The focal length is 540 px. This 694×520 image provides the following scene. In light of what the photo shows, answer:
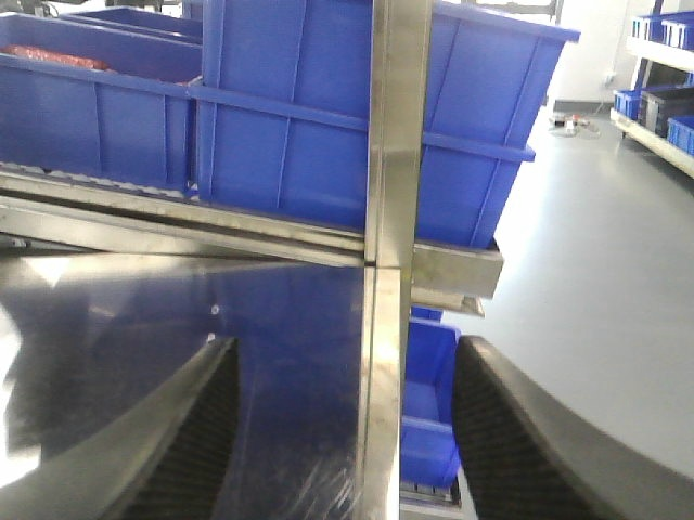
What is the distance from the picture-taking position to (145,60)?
108.6 centimetres

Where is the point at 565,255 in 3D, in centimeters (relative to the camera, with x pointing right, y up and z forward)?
(113.6, -6.8, 279.6)

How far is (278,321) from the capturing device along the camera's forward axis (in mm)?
604

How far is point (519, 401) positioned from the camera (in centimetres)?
8.9

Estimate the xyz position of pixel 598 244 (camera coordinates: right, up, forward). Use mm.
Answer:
(1354, -13, 2906)

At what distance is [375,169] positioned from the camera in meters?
0.67

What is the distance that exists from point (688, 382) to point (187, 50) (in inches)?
78.77

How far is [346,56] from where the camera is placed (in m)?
0.70

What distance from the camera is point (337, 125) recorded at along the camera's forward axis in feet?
2.40

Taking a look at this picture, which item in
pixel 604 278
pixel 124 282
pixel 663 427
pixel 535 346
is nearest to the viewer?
pixel 124 282

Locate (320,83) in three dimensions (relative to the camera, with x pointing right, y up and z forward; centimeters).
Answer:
(-3.5, 21.3, 72.3)

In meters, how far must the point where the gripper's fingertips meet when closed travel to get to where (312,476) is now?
0.34

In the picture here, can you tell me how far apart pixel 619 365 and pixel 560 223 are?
1.23m

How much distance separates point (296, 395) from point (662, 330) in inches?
87.04

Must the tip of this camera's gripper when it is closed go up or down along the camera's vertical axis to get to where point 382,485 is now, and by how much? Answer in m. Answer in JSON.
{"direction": "down", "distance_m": 0.157}

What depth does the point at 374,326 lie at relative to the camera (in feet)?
1.97

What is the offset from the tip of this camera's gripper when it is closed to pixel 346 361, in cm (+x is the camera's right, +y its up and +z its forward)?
(0.0, -9.1, 42.4)

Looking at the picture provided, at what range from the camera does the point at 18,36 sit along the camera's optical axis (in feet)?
3.52

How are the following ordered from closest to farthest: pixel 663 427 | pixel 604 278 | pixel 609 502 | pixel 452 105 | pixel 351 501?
pixel 609 502, pixel 351 501, pixel 452 105, pixel 663 427, pixel 604 278

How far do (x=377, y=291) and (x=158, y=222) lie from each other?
338 mm

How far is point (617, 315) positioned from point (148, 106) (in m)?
2.18

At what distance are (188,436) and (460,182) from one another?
28.55 inches

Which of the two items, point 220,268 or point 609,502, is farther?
point 220,268

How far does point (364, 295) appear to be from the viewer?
65.9 centimetres

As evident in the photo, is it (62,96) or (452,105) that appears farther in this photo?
(62,96)

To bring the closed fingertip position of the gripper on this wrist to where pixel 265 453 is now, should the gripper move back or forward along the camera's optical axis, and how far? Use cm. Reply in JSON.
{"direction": "forward", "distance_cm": 31.6}

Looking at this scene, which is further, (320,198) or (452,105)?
(320,198)
